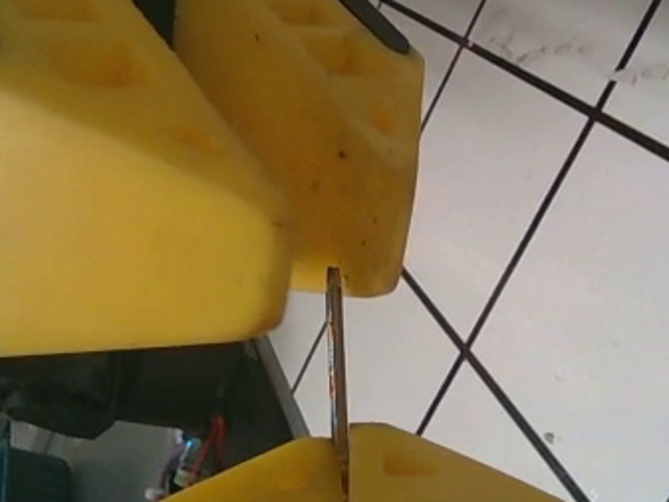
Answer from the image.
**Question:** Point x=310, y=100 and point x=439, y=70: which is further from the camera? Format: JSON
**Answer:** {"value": "point x=439, y=70"}

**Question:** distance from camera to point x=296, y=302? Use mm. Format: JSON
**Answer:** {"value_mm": 439}

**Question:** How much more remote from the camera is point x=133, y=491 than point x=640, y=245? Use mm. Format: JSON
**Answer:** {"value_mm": 321}

